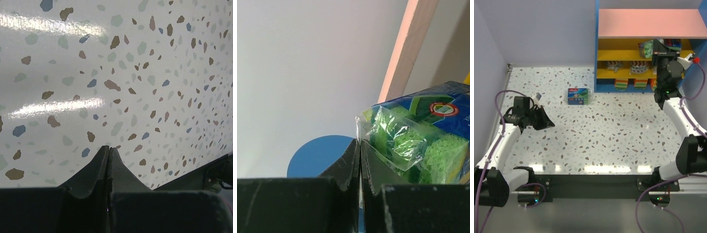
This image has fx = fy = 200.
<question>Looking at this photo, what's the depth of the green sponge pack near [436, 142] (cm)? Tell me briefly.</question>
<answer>The green sponge pack near [436, 142] sits about 11.2 cm away.</answer>
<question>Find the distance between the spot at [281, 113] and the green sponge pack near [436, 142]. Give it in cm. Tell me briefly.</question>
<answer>Roughly 49.7 cm in a straight line.</answer>
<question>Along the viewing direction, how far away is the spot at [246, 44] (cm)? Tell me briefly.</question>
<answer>Close to 43.6 cm.</answer>
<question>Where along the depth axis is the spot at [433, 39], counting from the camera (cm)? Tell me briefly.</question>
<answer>I'd estimate 36.4 cm.</answer>
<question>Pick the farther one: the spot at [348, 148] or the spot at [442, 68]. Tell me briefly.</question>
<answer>I'd go with the spot at [442, 68].</answer>
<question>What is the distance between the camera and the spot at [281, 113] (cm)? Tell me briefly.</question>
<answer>Somewhere near 54.9 cm.</answer>
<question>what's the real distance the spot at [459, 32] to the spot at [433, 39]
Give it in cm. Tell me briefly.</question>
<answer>Best guess: 4.4 cm.</answer>
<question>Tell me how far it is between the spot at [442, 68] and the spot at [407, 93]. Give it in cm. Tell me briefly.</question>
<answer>approx 8.8 cm</answer>
